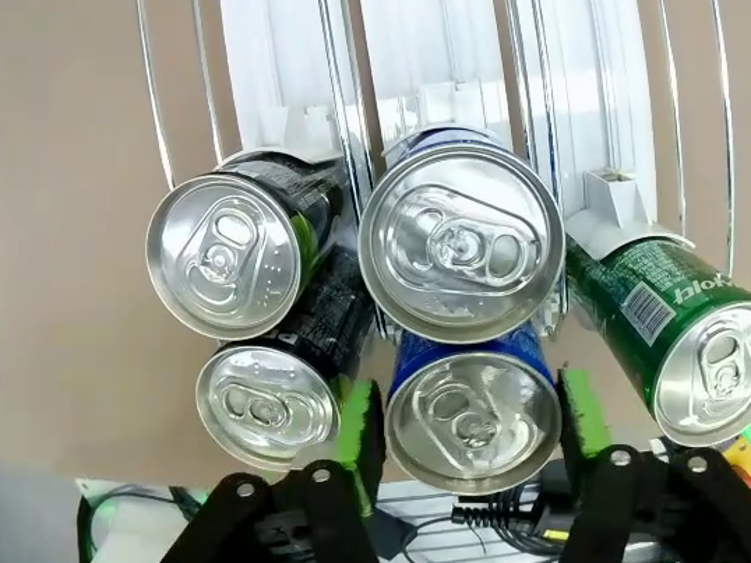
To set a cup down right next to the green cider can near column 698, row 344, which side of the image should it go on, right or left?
right
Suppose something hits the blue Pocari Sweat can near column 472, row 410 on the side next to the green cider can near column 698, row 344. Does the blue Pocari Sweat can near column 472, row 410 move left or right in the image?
left
